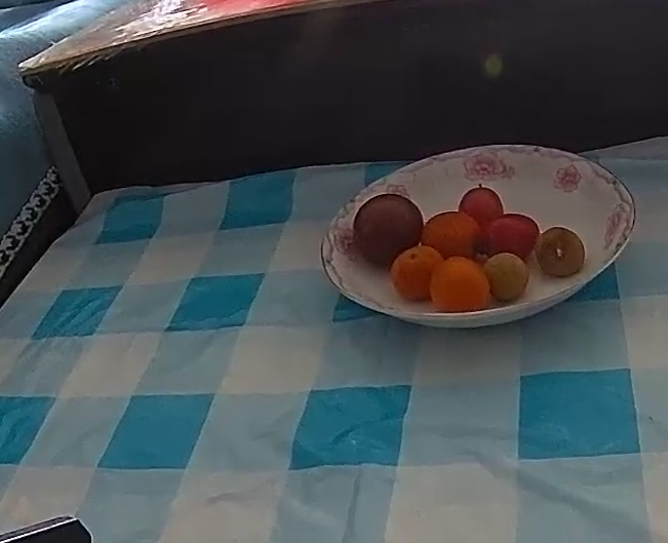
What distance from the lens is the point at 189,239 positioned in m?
0.57

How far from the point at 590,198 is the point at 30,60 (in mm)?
461

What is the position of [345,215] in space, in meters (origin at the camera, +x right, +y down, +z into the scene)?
(0.007, -0.036, 0.480)

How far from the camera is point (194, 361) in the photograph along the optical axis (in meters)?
0.45

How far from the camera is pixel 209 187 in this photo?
601mm

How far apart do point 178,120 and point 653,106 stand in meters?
0.36

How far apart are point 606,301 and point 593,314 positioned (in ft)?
0.04

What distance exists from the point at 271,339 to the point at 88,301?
166mm

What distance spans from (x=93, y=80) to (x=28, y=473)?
0.33m

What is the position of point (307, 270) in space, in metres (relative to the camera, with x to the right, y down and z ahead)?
(-0.017, -0.001, 0.497)

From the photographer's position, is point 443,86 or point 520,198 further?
point 443,86

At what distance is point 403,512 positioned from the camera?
318 millimetres

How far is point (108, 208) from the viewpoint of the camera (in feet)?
2.07

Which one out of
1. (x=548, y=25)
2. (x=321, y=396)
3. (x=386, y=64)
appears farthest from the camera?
(x=386, y=64)

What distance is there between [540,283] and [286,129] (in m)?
0.25

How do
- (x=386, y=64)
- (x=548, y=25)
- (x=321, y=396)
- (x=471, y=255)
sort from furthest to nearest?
(x=386, y=64) → (x=548, y=25) → (x=471, y=255) → (x=321, y=396)

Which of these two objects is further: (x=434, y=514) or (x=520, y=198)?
(x=520, y=198)

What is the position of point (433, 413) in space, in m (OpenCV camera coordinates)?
(0.048, 0.069, 0.364)

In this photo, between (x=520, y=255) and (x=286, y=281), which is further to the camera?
(x=286, y=281)

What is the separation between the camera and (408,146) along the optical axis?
0.56 metres

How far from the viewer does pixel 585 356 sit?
0.37 m

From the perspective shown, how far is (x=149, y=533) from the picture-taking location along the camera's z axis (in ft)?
1.12

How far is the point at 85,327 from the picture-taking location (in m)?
0.51
